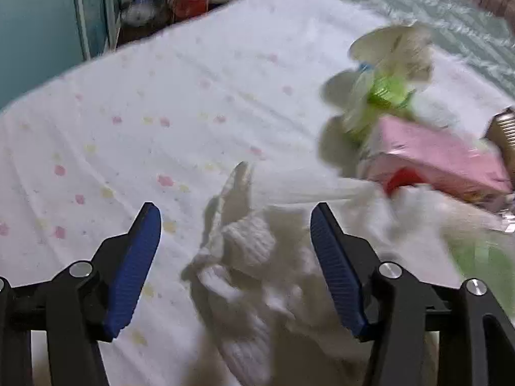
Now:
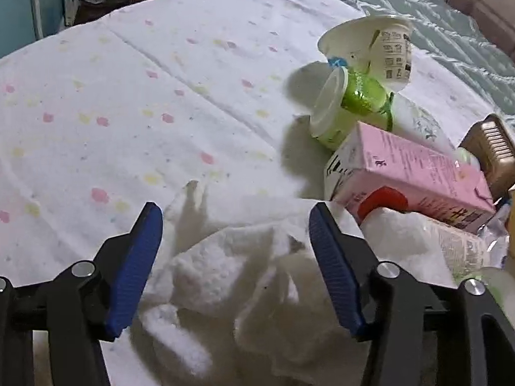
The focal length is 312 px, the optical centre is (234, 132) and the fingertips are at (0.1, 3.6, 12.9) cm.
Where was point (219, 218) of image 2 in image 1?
[261, 198]
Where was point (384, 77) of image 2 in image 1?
[406, 78]
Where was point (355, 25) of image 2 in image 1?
[380, 33]
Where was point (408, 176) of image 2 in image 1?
[425, 159]
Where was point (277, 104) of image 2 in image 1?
[315, 107]
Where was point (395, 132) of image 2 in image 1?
[415, 123]
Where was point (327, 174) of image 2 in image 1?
[358, 162]
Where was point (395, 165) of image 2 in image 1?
[414, 149]
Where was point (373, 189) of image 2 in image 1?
[396, 170]
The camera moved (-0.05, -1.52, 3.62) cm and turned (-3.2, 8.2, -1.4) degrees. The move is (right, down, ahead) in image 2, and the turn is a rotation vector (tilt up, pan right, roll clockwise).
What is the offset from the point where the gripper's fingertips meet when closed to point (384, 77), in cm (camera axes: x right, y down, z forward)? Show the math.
Same point in image 1: (406, 78)
Lens distortion: too large to triangulate
Estimated depth ≈ 23.1 cm
Right of the camera ≈ 12.3 cm
Down from the camera ≈ -4.5 cm
From the fingertips = (right, down, depth) - fingertips = (12.3, -4.5, 23.1) - (0.1, 3.6, 12.9) = (12.2, -8.1, 10.2) cm
Would closing now pinch that exact spot? no
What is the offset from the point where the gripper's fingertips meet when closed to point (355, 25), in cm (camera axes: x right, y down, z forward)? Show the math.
Same point in image 1: (380, 33)
Lens distortion: too large to triangulate
Estimated depth ≈ 23.1 cm
Right of the camera ≈ 10.0 cm
Down from the camera ≈ -8.8 cm
From the fingertips = (right, down, depth) - fingertips = (10.0, -8.8, 23.1) - (0.1, 3.6, 12.9) = (9.9, -12.4, 10.2) cm
Would closing now pinch that exact spot? no
